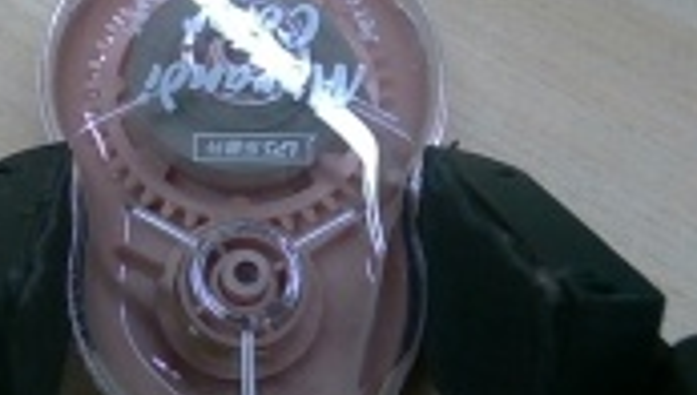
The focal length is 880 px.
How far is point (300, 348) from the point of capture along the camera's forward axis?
8.8cm

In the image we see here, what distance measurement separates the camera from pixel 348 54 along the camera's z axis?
0.10 m

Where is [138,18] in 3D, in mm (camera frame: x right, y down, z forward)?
(-25, -21, 100)

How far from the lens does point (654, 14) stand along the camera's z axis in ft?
0.46

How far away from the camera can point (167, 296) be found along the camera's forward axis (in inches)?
3.43

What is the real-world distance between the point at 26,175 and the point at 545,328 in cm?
5.0

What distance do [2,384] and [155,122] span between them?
3.6cm

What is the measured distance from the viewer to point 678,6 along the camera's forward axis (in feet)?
0.47

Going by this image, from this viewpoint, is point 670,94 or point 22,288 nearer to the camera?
point 22,288

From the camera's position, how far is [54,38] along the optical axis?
0.10 metres

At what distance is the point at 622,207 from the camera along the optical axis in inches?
5.03

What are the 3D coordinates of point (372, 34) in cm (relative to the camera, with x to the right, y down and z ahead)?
(0.2, -1.9, 10.4)

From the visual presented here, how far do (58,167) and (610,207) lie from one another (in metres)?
0.08

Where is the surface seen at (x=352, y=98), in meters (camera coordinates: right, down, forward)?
(0.000, -0.011, 0.099)

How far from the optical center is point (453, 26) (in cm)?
13.4

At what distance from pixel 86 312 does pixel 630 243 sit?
2.92 inches

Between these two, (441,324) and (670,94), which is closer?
(441,324)

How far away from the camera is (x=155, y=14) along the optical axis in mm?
100

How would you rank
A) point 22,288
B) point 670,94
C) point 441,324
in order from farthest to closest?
point 670,94 > point 441,324 > point 22,288

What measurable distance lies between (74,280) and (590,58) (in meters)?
0.08

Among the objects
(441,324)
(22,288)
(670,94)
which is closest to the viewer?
(22,288)

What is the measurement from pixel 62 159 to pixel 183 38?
20 mm
